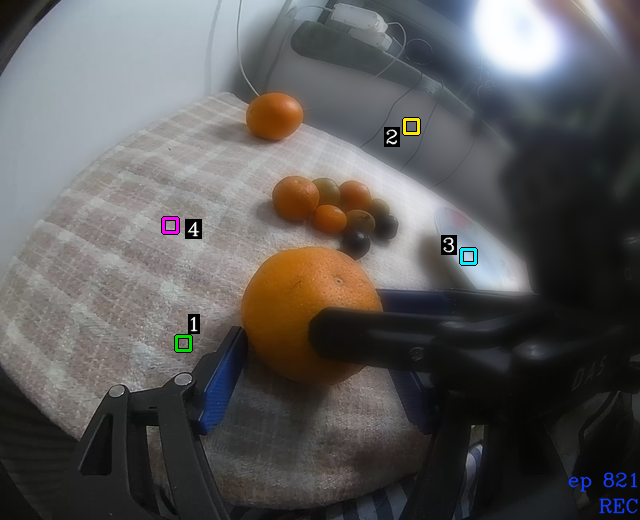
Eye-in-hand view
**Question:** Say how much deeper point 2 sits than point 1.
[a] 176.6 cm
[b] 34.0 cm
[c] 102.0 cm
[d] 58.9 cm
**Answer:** [b] 34.0 cm

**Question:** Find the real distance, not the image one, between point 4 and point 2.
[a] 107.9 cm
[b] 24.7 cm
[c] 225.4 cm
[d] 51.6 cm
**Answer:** [d] 51.6 cm

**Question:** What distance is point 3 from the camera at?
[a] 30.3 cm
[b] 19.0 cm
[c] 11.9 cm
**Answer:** [a] 30.3 cm

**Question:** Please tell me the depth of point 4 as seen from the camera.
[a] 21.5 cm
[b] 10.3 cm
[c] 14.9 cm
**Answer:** [c] 14.9 cm

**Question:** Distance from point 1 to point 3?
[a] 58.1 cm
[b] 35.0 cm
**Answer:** [b] 35.0 cm

